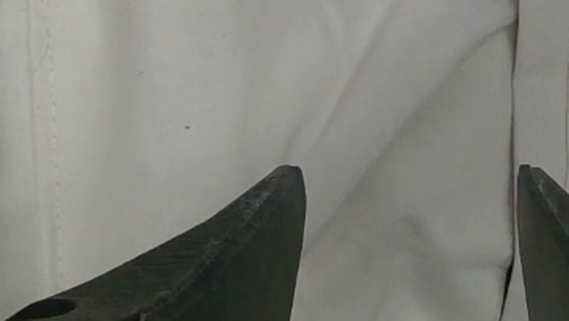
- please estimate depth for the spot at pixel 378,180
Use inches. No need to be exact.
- About 8 inches
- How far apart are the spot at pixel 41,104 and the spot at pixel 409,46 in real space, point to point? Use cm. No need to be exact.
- About 11 centimeters
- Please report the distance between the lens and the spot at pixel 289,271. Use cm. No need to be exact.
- About 14 centimeters
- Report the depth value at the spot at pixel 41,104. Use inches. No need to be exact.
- About 8 inches
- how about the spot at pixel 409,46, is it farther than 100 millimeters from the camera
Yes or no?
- Yes
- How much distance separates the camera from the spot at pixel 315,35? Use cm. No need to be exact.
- About 22 centimeters
